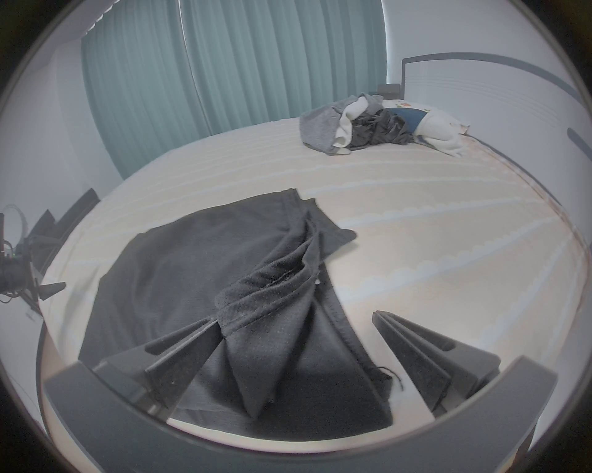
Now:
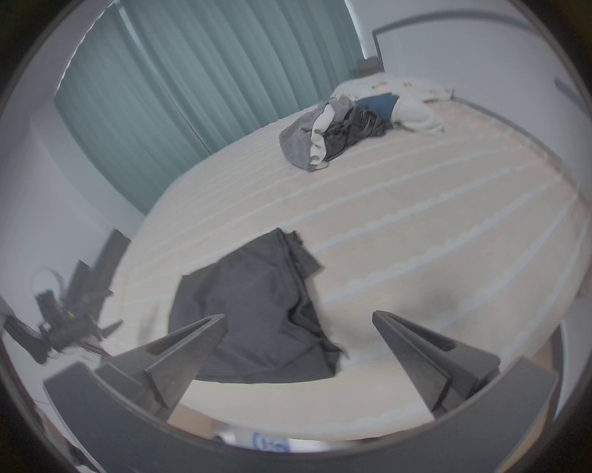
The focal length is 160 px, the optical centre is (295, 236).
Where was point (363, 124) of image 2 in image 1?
[389, 127]
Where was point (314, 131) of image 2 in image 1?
[345, 114]
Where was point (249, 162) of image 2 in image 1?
[255, 141]
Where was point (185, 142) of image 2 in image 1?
[190, 118]
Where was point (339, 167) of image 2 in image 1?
[363, 157]
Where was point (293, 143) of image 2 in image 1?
[316, 125]
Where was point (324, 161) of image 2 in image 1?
[347, 148]
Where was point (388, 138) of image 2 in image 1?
[411, 147]
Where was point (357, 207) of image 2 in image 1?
[391, 191]
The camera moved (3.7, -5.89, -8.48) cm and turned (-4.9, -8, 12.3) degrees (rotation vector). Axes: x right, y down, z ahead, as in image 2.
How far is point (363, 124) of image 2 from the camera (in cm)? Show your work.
Match in image 1: (389, 127)
Lens distortion: too large to triangulate
Depth by eye ≈ 37.1 cm
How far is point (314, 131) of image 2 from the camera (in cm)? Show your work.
Match in image 1: (345, 114)
Lens distortion: too large to triangulate
Depth by eye ≈ 32.9 cm
